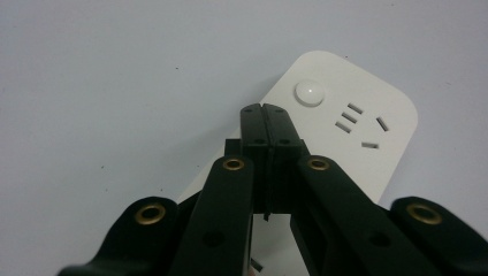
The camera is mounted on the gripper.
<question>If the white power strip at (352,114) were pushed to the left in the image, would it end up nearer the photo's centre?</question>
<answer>yes</answer>
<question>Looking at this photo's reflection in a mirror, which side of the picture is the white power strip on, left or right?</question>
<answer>left</answer>
